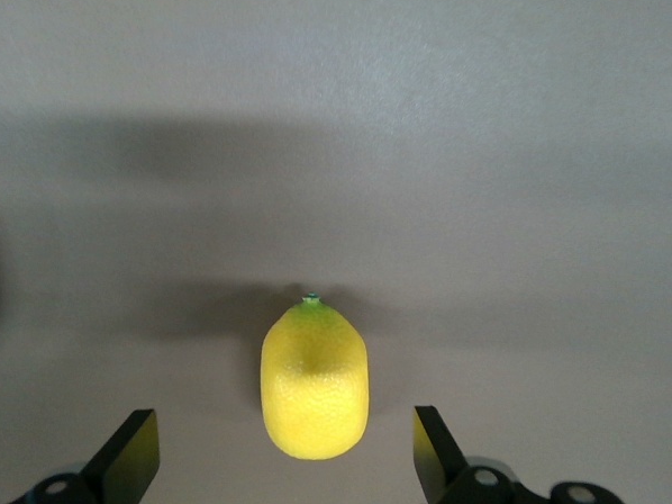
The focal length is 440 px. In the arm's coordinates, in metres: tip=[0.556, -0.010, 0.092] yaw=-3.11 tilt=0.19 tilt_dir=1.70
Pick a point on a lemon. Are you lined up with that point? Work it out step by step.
Lemon: at (314, 365)
Spot straight below the gripper: (290, 330)
Gap right in the picture ~ 0.012 m
Gap up in the picture ~ -0.012 m
Picture right, in the arm's axes = (cos(yaw), sin(yaw)) = (cos(-3.11), sin(-3.11)) = (-1.000, -0.032)
Picture up, in the arm's axes = (-sin(yaw), cos(yaw)) = (0.032, -1.000)
Move = gap right * picture right + gap up * picture up = 0.012 * (-1.000, -0.032) + (-0.012) * (0.032, -1.000) = (-0.012, 0.012) m
Goal = tip + move = (0.556, -0.010) + (-0.012, 0.012) = (0.544, 0.002) m
Length of the move = sqrt((-0.012)**2 + 0.012**2) = 0.017 m
Lined up (within 0.02 m)? 0.017 < 0.02, so yes
